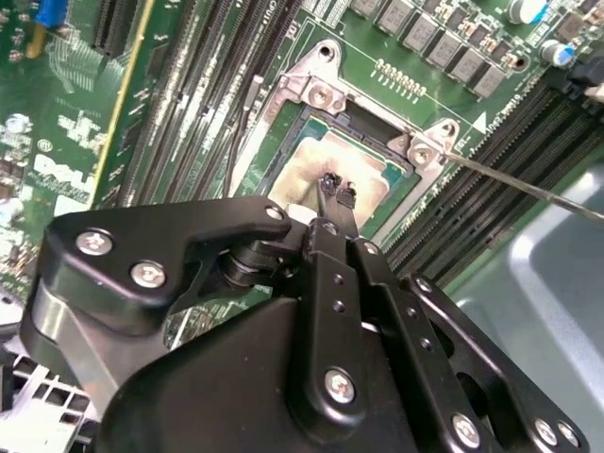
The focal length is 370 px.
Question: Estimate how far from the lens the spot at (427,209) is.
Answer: 16.6 cm

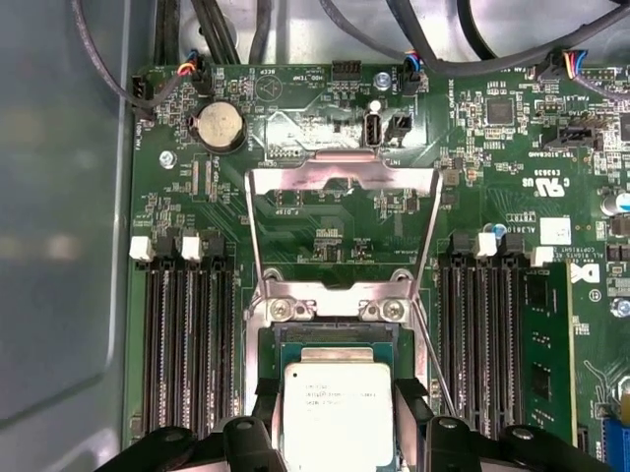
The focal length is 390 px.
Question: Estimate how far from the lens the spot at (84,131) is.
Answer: 14.3 cm

